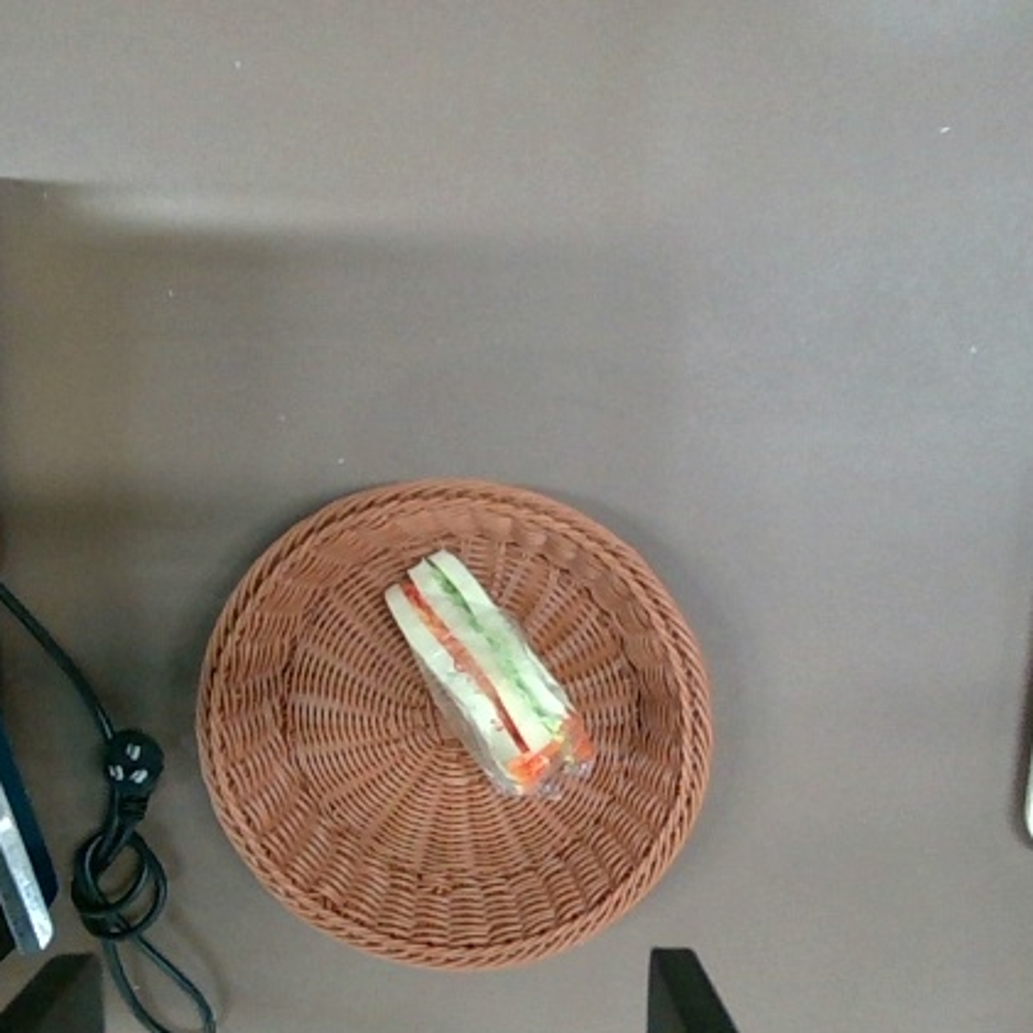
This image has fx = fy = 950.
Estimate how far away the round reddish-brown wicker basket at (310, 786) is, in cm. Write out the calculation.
Actual size ≈ 29.8 cm
Edges: (197, 725), (712, 725)
Apparent size = 712 - 197 = 515 px
Distance = focal length × actual size / apparent size = 950 × 29.8 / 515 = 55.0 cm
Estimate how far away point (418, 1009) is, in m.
0.640
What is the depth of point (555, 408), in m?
0.562
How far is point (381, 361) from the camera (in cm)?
56.1
